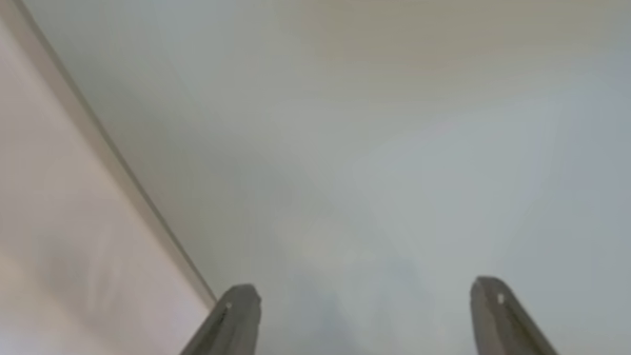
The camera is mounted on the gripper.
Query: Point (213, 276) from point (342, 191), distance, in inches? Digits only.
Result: 4.0
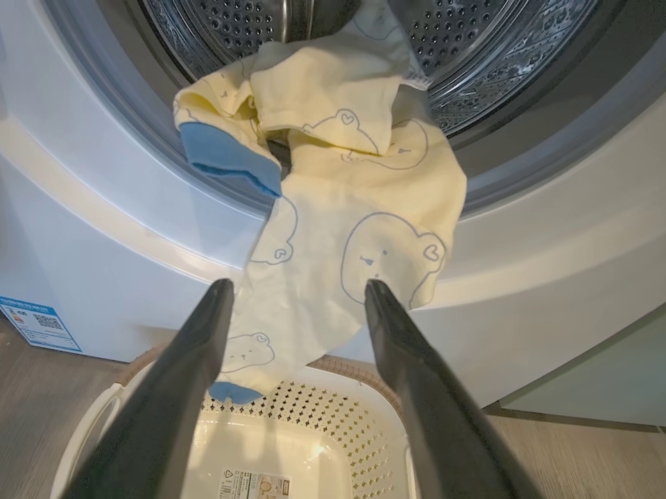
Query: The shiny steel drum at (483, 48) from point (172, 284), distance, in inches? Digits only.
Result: 19.2
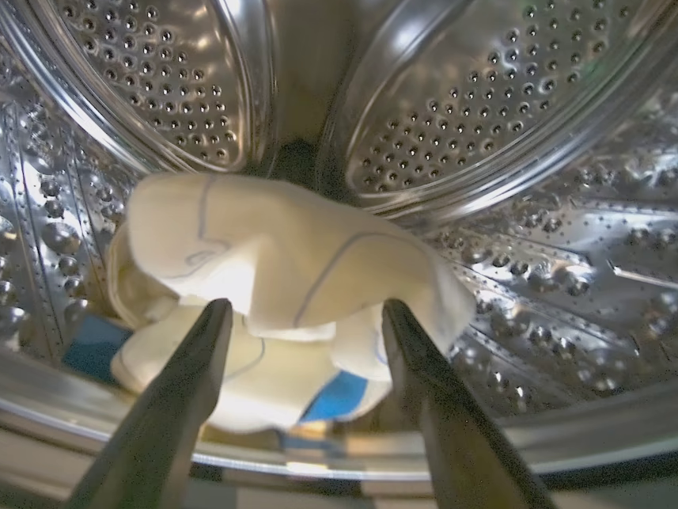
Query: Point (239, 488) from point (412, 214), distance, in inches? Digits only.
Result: 10.1
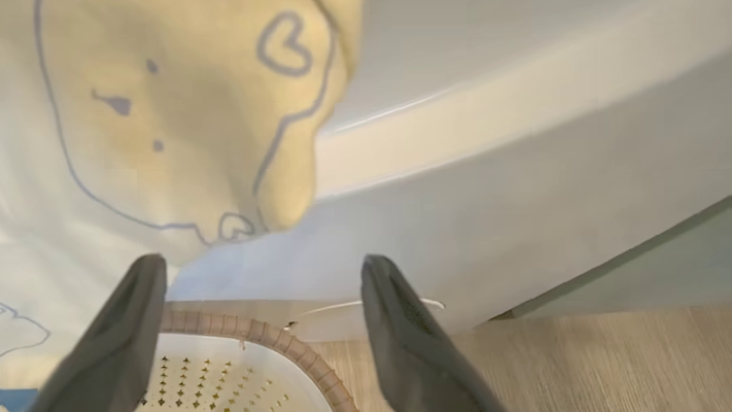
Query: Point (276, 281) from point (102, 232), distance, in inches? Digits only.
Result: 4.9
